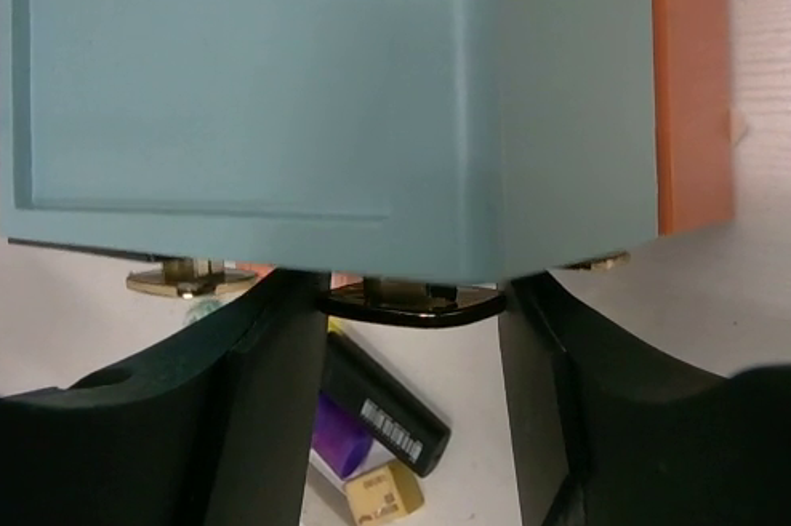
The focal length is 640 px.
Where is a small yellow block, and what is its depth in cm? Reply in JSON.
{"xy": [386, 494], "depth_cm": 27.0}
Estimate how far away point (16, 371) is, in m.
0.543
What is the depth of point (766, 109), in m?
0.193
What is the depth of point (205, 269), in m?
0.166
